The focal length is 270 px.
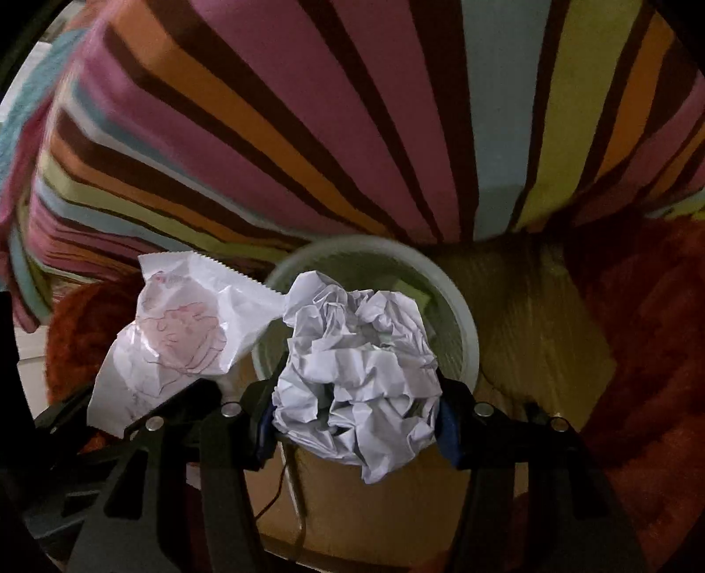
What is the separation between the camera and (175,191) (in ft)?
0.372

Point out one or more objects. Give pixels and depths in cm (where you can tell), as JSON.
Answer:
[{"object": "thin cord", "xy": [278, 493]}, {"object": "wrapper", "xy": [176, 326]}, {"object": "crumpled white paper ball", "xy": [357, 379], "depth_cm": 8.1}]

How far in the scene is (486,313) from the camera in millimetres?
426

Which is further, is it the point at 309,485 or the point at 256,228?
the point at 309,485

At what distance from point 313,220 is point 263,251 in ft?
0.270

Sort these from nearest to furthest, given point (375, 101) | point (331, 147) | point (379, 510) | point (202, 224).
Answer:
1. point (375, 101)
2. point (331, 147)
3. point (202, 224)
4. point (379, 510)

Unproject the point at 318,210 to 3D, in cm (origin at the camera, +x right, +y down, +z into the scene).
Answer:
(-2.4, -4.8, 16.0)

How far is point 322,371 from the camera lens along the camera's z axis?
0.264 ft

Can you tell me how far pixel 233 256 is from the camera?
0.782 feet

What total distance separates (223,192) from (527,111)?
0.480ft

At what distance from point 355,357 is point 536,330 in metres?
0.449

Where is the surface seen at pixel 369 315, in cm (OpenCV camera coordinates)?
(0.4, 0.9, 9.7)

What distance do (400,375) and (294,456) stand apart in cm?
59.0

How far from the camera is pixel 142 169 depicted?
0.087m

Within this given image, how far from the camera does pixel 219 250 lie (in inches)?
8.50

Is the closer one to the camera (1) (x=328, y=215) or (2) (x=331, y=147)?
(2) (x=331, y=147)

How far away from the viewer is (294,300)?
0.103 metres

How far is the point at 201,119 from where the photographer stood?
2.76 inches
